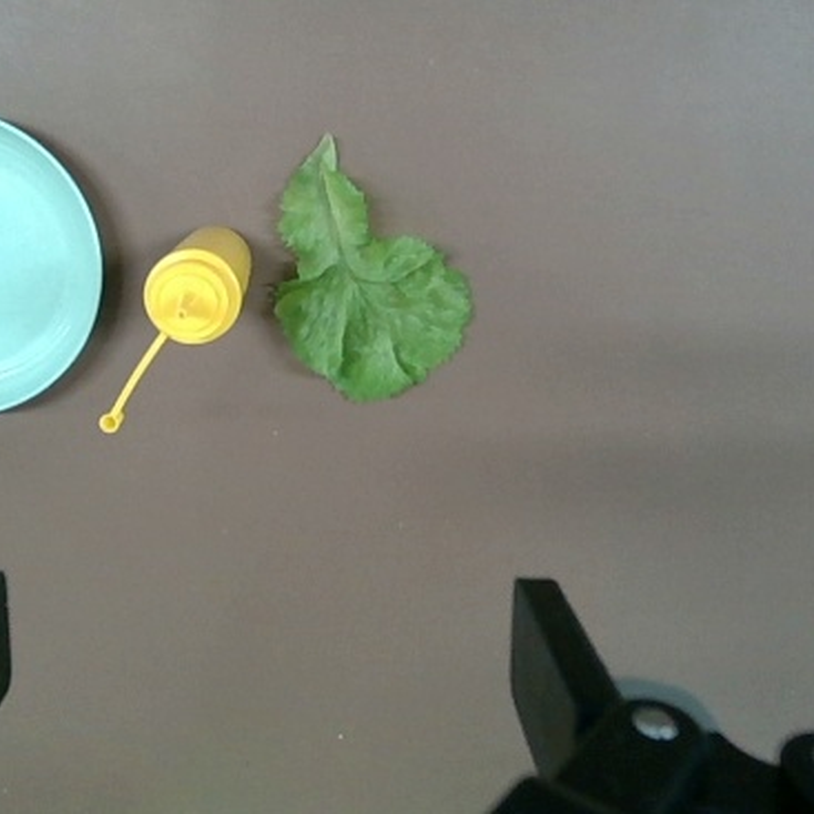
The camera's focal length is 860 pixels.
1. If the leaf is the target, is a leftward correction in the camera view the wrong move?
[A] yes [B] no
A
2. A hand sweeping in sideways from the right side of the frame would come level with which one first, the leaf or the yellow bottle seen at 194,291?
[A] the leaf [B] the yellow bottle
A
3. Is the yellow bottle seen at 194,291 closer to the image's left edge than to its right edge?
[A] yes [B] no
A
